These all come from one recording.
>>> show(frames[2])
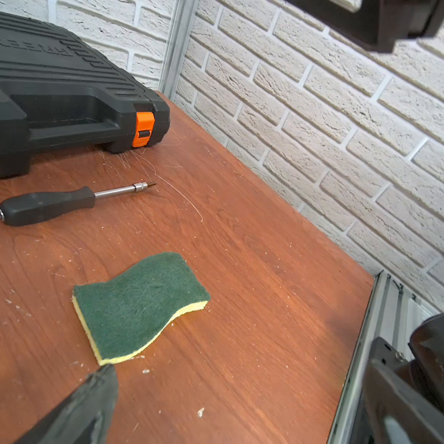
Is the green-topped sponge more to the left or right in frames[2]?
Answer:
left
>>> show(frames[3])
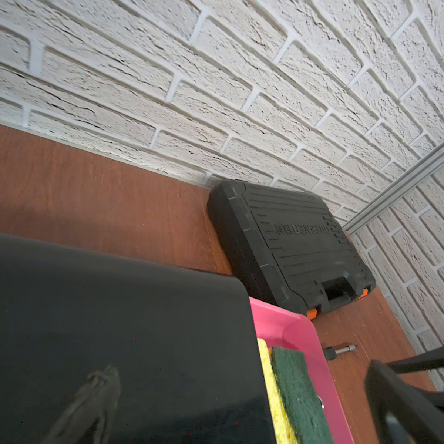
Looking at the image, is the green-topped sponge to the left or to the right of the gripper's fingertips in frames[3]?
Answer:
right
